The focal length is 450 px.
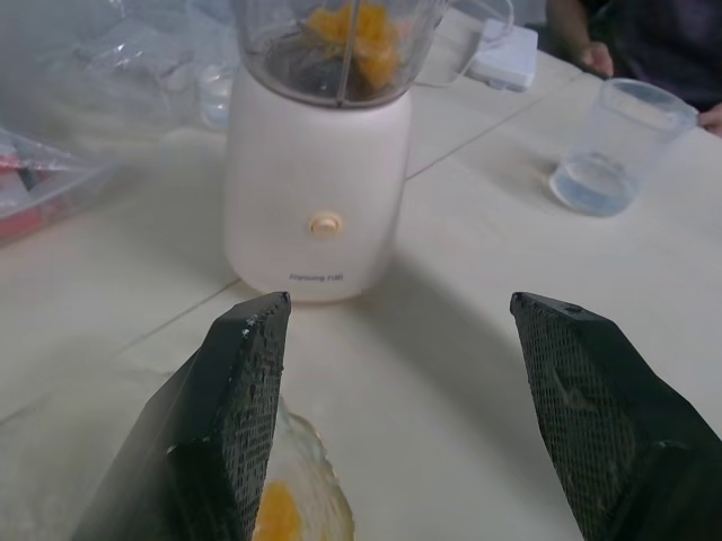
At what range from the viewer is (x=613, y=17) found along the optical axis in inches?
35.69

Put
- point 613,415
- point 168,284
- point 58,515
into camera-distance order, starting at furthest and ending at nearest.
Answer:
point 168,284
point 58,515
point 613,415

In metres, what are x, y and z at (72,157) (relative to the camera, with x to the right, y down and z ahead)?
(-0.252, -0.099, 0.382)

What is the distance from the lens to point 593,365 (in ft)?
0.223

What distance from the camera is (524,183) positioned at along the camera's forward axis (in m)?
0.490

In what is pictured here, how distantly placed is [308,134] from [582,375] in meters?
0.208

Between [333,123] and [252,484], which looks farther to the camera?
[333,123]

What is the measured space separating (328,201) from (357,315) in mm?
102

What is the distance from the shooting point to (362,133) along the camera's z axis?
25.1 centimetres

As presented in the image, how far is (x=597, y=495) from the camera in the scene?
0.067 m

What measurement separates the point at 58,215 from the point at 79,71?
0.509 ft

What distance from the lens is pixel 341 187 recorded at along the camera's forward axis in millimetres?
268

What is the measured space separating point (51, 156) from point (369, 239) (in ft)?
0.925

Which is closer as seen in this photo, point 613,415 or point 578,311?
point 613,415

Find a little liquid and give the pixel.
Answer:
(615,147)

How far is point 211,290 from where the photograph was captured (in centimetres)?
33.7

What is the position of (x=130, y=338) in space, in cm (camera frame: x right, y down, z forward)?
(-15.8, 4.6, 30.1)

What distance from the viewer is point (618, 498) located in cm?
6.2
